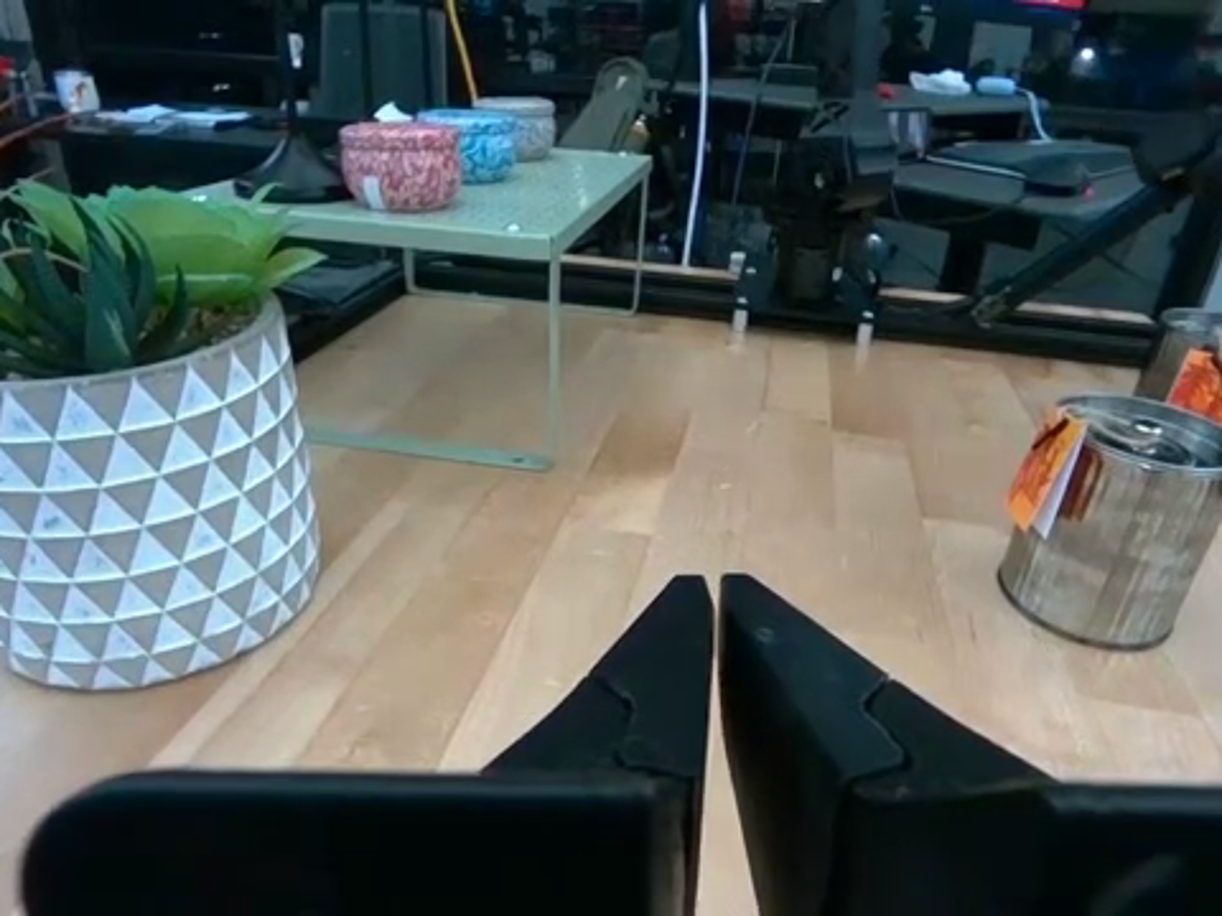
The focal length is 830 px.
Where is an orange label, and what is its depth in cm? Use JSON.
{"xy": [1045, 469], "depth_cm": 35.0}
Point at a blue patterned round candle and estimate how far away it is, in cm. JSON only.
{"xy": [484, 128], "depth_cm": 51.2}
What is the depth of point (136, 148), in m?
1.947
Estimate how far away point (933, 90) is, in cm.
141.0
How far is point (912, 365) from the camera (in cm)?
65.0
